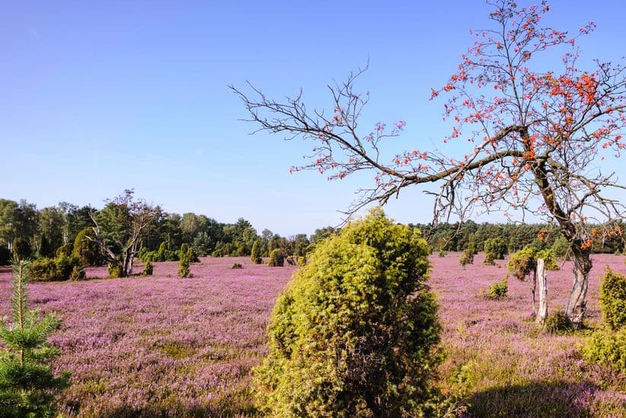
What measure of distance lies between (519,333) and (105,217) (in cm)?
4579

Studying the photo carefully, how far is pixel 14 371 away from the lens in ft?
12.5

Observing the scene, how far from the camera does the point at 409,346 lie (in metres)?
3.49

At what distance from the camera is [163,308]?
49.4 feet

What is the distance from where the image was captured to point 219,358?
27.0ft

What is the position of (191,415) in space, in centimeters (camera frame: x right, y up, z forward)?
(-174, -307, 517)

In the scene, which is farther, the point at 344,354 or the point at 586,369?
the point at 586,369

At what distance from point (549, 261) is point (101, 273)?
38733 mm

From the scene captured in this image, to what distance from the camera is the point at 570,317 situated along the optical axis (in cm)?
960

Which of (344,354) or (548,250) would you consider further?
(548,250)

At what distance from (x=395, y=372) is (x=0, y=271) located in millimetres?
47348

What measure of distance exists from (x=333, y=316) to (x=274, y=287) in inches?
832

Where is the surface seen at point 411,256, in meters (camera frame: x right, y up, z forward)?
(1.08, -0.53, 3.61)

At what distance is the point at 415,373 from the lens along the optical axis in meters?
3.47

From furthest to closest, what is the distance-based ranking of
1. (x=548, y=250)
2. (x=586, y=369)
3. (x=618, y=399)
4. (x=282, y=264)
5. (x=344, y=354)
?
(x=282, y=264), (x=548, y=250), (x=586, y=369), (x=618, y=399), (x=344, y=354)

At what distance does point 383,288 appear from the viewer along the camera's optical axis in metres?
3.42

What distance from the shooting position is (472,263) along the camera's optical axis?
44656 mm

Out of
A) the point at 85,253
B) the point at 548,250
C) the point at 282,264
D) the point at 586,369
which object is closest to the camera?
the point at 586,369

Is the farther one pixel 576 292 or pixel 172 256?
pixel 172 256

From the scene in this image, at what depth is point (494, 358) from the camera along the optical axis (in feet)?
23.5

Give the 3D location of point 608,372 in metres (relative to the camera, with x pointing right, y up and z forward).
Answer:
(5.94, -3.29, 5.98)

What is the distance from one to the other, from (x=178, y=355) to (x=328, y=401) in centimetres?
641

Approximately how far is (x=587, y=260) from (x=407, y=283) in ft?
26.1
